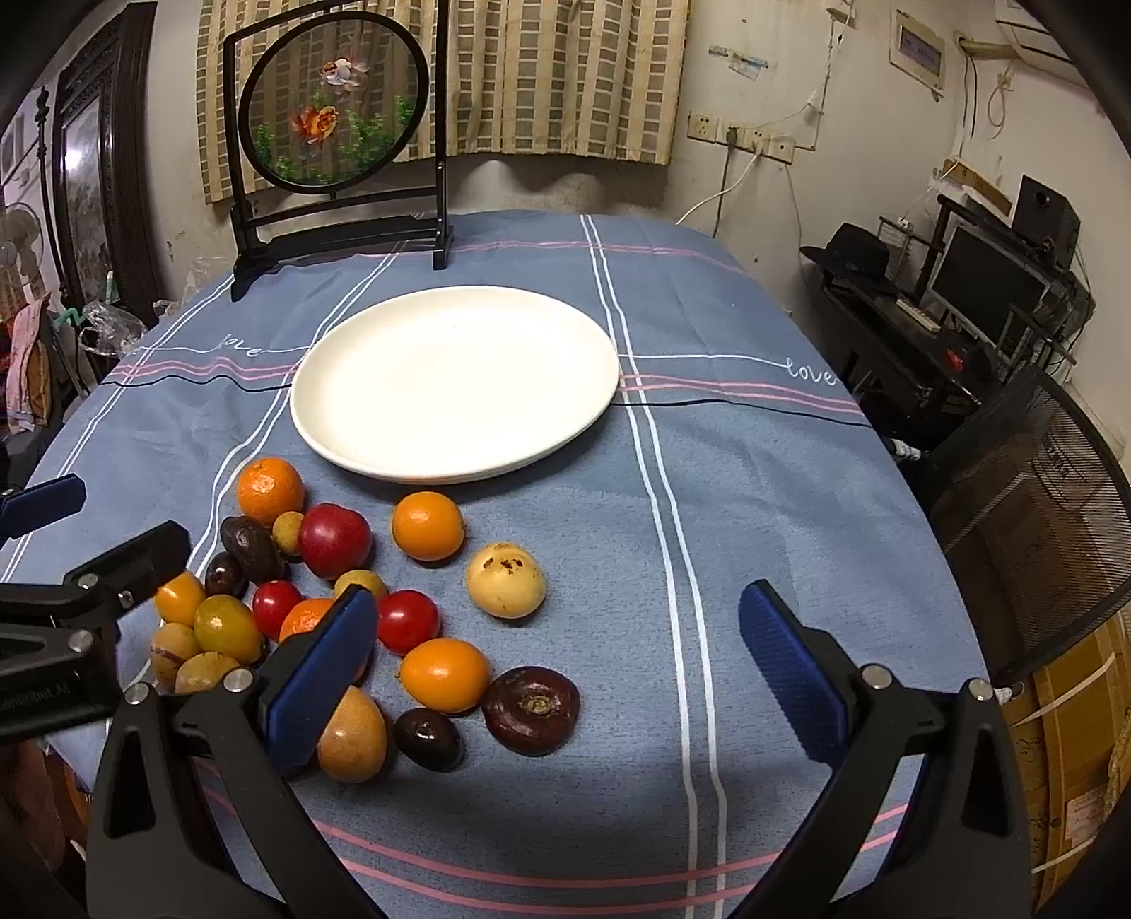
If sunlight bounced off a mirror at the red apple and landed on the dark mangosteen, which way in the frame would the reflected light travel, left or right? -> right
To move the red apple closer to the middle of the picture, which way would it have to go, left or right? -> right
